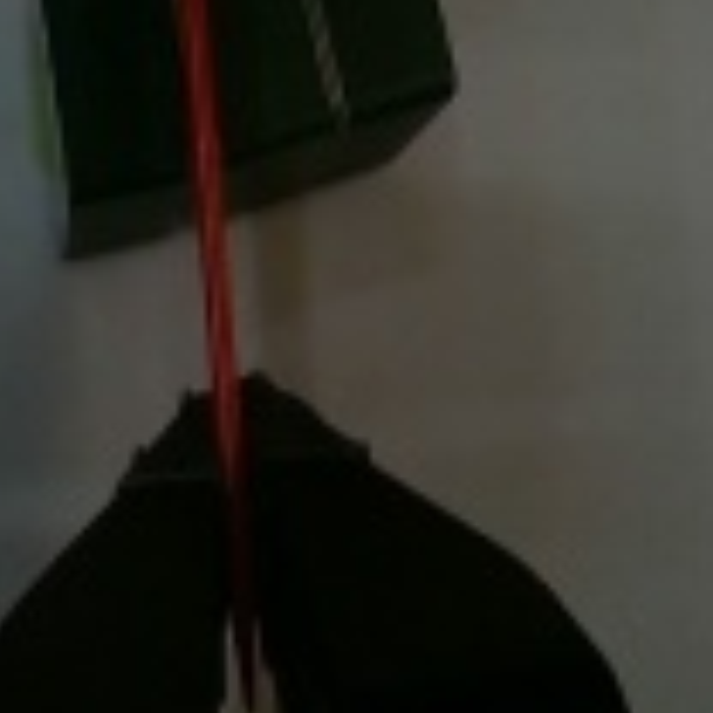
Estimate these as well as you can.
less depth (the spot at [17, 291] vs the spot at [661, 346]): the spot at [17, 291]
greater camera distance (the spot at [551, 3], the spot at [407, 606]): the spot at [551, 3]
distance from camera to the spot at [620, 99]: 20.0 centimeters
the spot at [661, 346] ↔ the spot at [455, 161] distance: 4.4 centimeters
